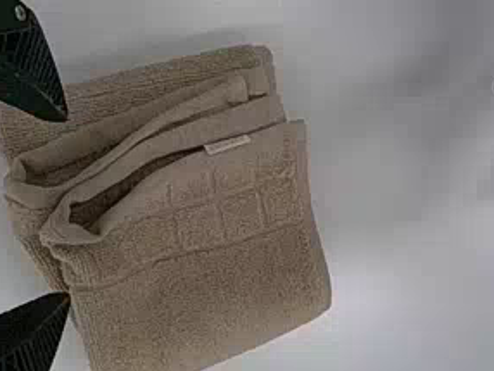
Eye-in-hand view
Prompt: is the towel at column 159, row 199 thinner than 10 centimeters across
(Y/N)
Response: N.

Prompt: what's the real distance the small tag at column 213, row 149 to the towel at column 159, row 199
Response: Approx. 4.4 centimeters.

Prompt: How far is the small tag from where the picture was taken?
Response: Approx. 22.3 centimeters.

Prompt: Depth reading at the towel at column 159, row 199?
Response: Approx. 22.8 centimeters.

